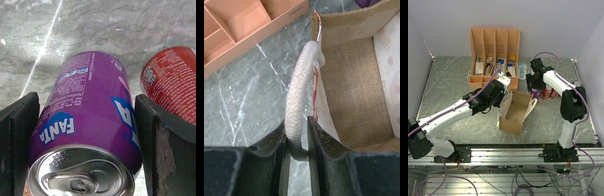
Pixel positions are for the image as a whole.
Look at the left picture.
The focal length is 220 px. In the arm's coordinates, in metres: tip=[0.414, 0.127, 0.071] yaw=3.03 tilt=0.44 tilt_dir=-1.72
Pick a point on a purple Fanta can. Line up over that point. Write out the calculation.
Purple Fanta can: at (92, 95)
Where the gripper would land: (91, 95)
Offset right in the picture ≈ 0.001 m
Offset up in the picture ≈ 0.009 m
Picture right, in the arm's axes = (cos(yaw), sin(yaw)) = (cos(3.03), sin(3.03)) = (-0.994, 0.111)
Picture up, in the arm's axes = (-sin(yaw), cos(yaw)) = (-0.111, -0.994)
Move = offset right × picture right + offset up × picture up = 0.001 × (-0.994, 0.111) + 0.009 × (-0.111, -0.994) = (-0.002, -0.009) m
New position = tip + move = (0.414, 0.127) + (-0.002, -0.009) = (0.412, 0.118) m
Length of the move = √((-0.002)² + (-0.009)²) = 0.009 m
Lined up before the move (within 0.02 m)? 0.009 < 0.02, so yes
